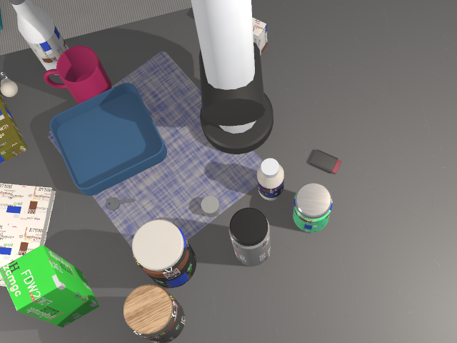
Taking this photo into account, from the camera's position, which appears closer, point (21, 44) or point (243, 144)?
point (243, 144)

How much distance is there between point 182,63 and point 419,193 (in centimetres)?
51.1

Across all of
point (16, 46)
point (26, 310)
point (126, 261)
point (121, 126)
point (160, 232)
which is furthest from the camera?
point (16, 46)

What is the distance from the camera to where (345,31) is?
1.26 meters

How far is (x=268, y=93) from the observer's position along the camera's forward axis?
122.7 centimetres

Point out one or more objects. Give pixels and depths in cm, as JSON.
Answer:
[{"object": "box", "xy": [48, 287], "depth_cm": 91.9}]

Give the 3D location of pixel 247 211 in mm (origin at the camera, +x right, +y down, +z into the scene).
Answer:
(29, 62, 990)

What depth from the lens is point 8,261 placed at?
112.9cm

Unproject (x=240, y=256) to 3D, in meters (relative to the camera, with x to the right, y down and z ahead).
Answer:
(0.021, 0.139, 1.059)

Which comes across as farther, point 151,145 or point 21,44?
point 21,44

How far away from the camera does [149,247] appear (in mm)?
988

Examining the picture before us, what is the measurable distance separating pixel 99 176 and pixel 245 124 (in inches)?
11.36

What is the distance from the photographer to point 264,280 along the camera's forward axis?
3.626 feet

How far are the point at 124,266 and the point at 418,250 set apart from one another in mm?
510

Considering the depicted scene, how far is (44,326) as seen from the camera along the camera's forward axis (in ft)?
3.63

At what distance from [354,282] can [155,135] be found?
0.45 m

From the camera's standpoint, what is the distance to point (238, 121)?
42.39 inches

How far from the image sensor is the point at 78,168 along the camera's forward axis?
1.20 metres
